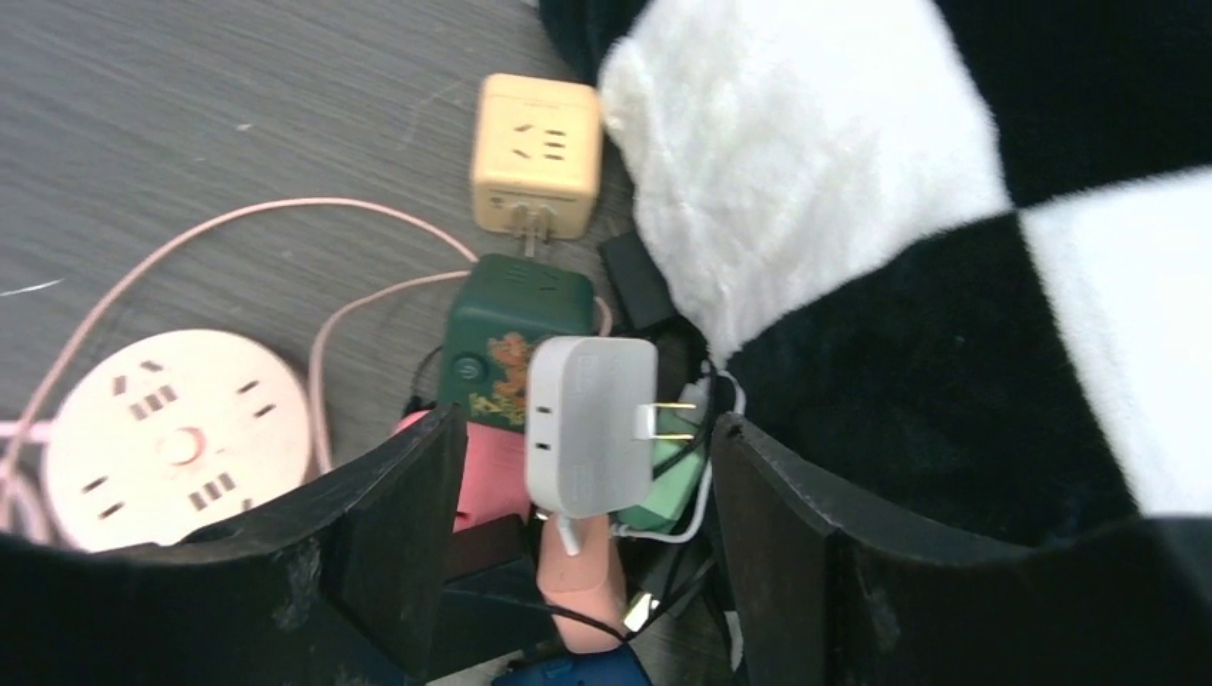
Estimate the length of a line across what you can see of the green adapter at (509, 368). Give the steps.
Actual span ≈ 7.2 cm
Endpoints: (494, 425), (537, 264)
Span in pixels = √((537 − 494)² + (425 − 264)²) = 167 px
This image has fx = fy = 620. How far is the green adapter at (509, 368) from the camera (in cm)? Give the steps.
Distance = focal length × actual span / span in pixels = 620 × 7.2 / 167 = 26.7 cm
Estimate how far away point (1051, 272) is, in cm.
15.6
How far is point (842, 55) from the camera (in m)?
0.198
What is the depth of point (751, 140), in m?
0.218
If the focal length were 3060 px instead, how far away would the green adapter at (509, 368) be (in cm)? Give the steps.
Distance = focal length × actual span / span in pixels = 3060 × 7.2 / 167 = 131.9 cm
